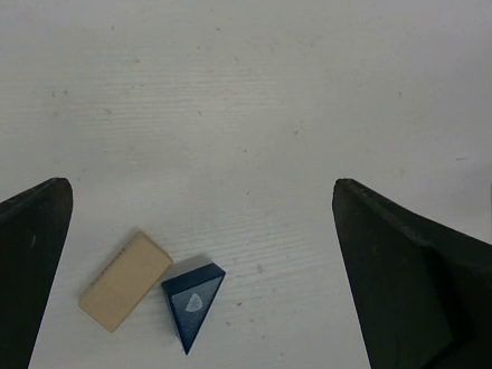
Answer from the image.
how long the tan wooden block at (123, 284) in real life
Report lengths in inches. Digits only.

2.4

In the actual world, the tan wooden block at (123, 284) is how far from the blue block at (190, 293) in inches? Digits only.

1.7

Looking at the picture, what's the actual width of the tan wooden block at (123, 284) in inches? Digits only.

1.2

